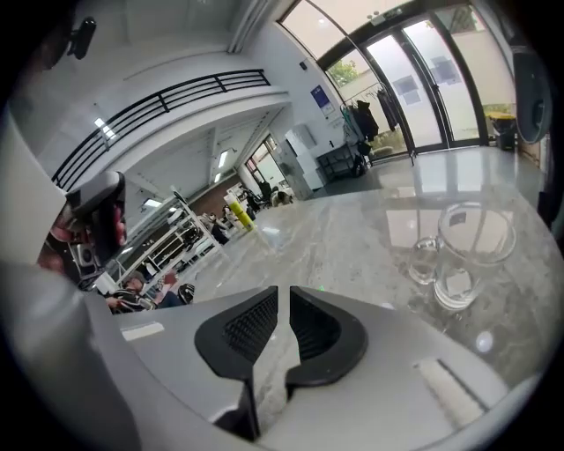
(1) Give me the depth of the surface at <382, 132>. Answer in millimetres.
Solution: I'd say 2014 millimetres.
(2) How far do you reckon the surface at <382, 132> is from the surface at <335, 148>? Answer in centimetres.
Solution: Just about 106 centimetres.
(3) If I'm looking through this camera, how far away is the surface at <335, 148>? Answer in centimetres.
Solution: 254 centimetres from the camera.
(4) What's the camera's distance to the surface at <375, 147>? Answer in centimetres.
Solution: Somewhere near 233 centimetres.
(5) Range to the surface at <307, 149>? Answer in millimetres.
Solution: Its depth is about 2889 millimetres.
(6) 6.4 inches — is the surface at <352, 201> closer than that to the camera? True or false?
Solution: False.
